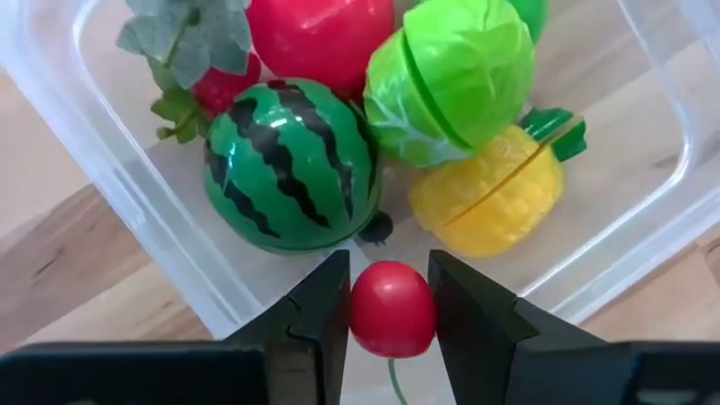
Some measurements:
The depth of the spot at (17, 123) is one hundred fifty-six millimetres.
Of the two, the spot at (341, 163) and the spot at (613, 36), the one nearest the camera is the spot at (341, 163).
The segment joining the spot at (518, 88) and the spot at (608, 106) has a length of one hundred six millimetres.
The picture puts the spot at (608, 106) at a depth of one hundred seventy-four millimetres.
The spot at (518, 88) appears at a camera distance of one hundred millimetres.
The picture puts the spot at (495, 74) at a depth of ninety-four millimetres.
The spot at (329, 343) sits sixty-seven millimetres from the camera.
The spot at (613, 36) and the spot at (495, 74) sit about one hundred twenty-three millimetres from each other.
